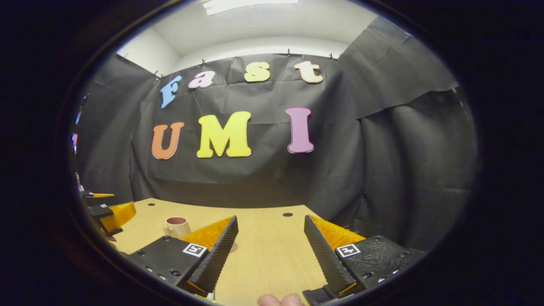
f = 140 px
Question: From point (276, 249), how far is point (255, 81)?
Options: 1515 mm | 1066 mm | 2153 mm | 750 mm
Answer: 1066 mm

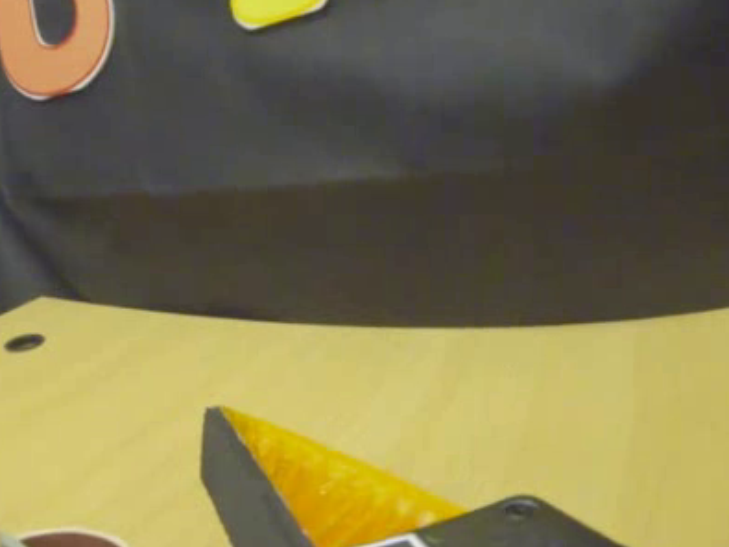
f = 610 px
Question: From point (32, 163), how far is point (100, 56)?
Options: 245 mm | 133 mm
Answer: 245 mm

